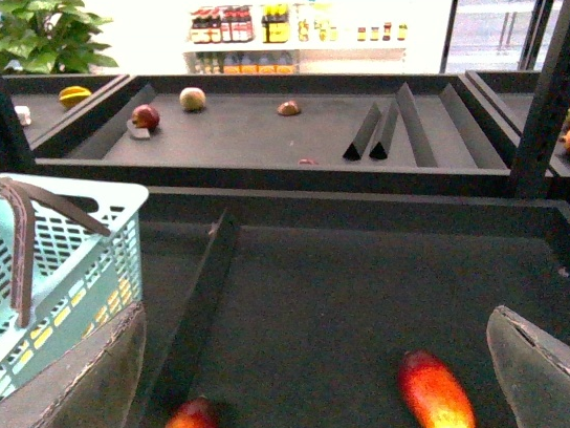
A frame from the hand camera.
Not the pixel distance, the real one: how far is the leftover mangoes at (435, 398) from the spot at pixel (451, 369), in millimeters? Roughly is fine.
Approximately 92 millimetres.
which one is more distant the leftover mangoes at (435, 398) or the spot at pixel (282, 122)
The spot at pixel (282, 122), I'd say.
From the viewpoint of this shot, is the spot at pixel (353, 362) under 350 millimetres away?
No.
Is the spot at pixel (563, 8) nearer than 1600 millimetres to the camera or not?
Yes.
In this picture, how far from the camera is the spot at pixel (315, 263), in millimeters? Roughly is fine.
Close to 764 millimetres.
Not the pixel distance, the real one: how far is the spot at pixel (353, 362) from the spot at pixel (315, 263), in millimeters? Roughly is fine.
That's roughly 225 millimetres.
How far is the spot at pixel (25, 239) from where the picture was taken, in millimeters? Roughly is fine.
358 millimetres or so.
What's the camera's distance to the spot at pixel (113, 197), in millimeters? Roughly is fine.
Close to 549 millimetres.
